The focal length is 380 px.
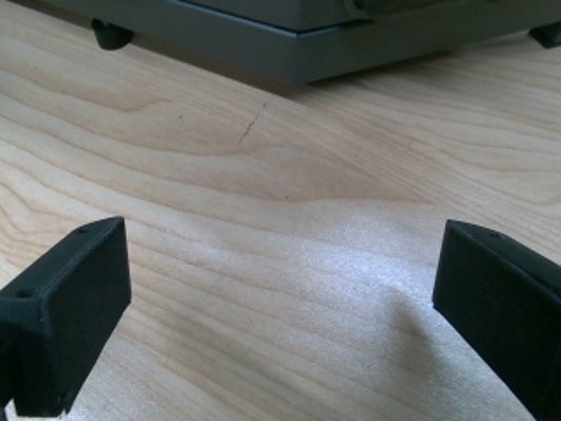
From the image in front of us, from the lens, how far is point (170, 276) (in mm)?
153

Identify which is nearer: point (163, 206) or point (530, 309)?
point (530, 309)

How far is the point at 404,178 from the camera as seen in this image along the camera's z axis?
0.17 m

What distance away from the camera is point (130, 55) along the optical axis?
0.22m

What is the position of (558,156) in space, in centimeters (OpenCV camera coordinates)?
(12.3, -2.4, 17.9)

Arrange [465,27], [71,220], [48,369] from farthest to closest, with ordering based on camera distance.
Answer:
[465,27] > [71,220] > [48,369]

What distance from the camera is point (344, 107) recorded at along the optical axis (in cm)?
19.5

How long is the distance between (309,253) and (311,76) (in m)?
0.08

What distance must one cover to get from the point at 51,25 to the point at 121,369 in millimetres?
223

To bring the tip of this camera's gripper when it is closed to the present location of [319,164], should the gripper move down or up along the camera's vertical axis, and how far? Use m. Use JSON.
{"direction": "up", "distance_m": 0.028}

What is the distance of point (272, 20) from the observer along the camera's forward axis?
158mm

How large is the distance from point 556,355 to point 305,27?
0.451 ft

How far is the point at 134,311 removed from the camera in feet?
0.48

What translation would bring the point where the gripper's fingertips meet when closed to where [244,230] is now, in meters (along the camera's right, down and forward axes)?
(-0.015, 0.002, 0.050)

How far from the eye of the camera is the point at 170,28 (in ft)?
0.62

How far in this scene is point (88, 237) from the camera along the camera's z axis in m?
0.08

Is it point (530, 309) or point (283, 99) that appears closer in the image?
point (530, 309)

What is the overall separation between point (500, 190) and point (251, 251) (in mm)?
110

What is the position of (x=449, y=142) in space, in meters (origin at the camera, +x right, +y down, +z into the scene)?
(0.078, -0.031, 0.184)

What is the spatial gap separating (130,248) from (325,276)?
83 millimetres

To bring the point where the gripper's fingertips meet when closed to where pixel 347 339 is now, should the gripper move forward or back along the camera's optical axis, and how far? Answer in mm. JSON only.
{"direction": "forward", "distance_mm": 29}

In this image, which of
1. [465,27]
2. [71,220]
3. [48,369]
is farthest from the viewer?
[465,27]

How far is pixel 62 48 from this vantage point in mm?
222

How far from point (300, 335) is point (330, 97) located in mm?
120

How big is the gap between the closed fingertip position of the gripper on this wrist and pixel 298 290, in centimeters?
4.6

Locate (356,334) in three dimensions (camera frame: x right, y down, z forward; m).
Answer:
(0.028, 0.045, 0.142)

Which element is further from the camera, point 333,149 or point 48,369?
point 333,149
